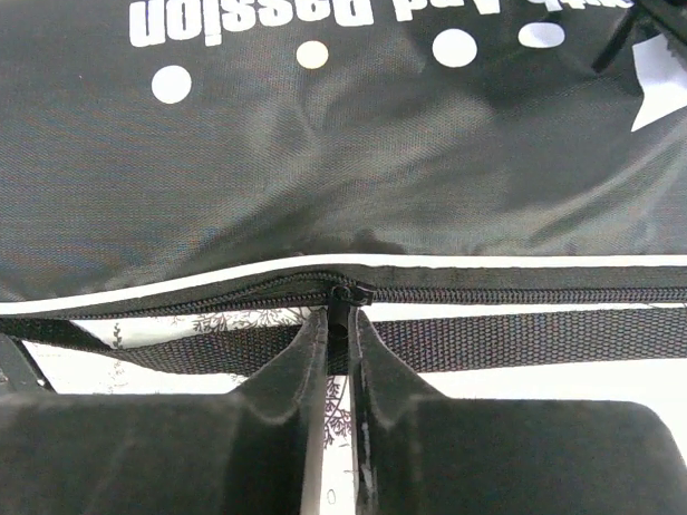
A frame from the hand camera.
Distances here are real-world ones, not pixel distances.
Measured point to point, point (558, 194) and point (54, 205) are 0.175m apart.
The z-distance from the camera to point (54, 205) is 0.152m.
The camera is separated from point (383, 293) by 0.150m.
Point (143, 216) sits 0.151m from the camera.
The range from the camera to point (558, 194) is 0.150m.
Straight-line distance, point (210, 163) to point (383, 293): 0.075m.
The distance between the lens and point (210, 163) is 0.152m.
